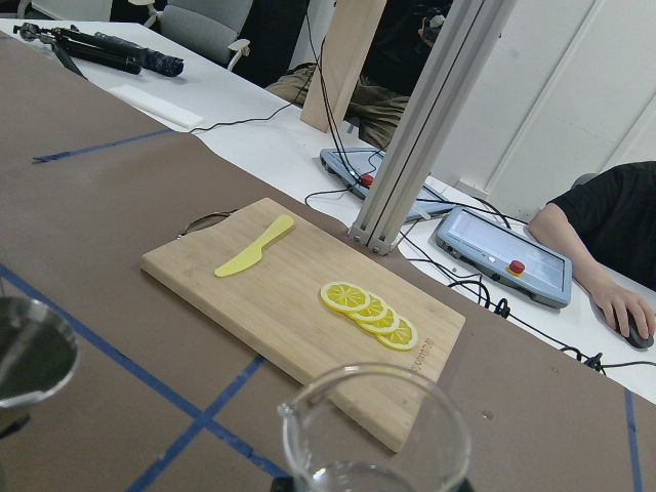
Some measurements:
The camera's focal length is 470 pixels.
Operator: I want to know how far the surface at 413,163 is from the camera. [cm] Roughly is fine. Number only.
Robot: 62
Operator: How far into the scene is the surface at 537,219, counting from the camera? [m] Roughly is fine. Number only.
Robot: 1.24
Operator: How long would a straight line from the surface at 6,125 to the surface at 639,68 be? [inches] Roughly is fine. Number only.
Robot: 93
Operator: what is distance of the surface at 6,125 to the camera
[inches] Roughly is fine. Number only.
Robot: 26
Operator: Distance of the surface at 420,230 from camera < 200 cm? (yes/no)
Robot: Yes.
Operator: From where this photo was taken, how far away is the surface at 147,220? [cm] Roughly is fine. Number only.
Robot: 59
